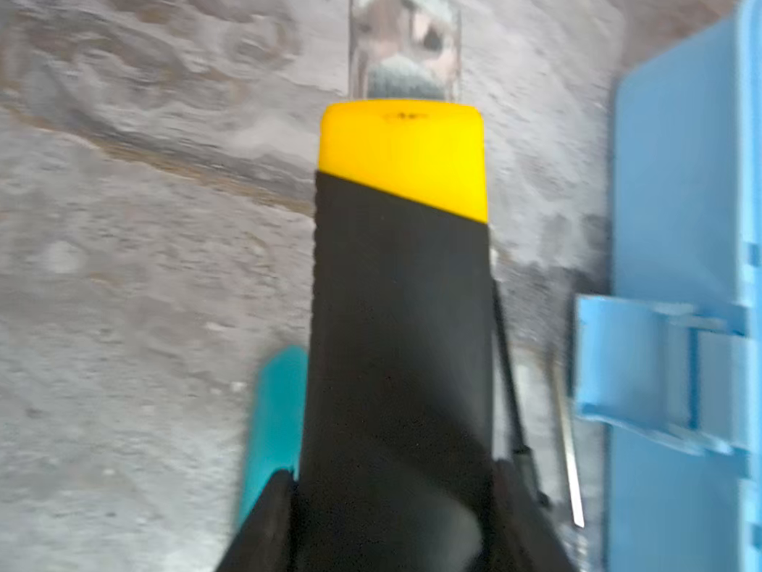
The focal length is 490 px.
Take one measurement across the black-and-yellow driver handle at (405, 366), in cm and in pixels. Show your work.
Actual size ≈ 3.0 cm
Edges: (309, 365), (492, 368)
Apparent size = sqrt((492 - 309)^2 + (368 - 365)^2) = 183 px
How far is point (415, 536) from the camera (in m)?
0.072
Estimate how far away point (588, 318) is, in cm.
20.7
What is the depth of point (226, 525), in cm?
17.0
